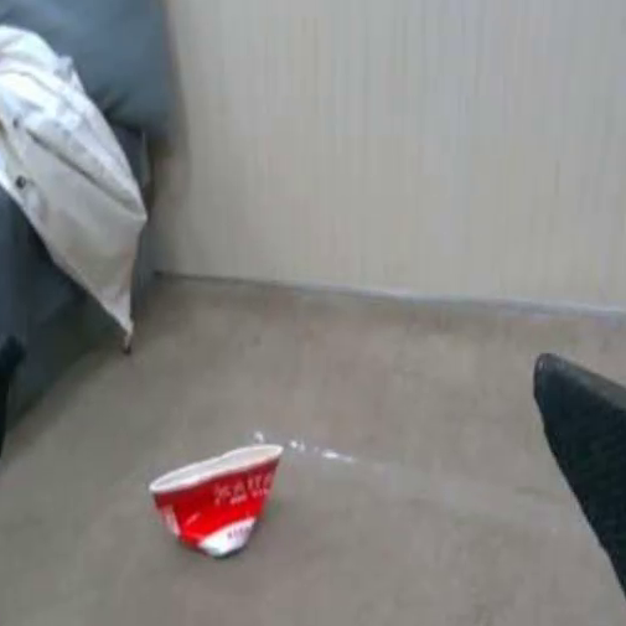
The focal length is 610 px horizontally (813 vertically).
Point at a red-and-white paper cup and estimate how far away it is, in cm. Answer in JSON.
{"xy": [213, 498], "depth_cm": 71.4}
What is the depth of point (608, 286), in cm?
101.4
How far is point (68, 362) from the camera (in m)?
1.070
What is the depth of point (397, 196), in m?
1.098
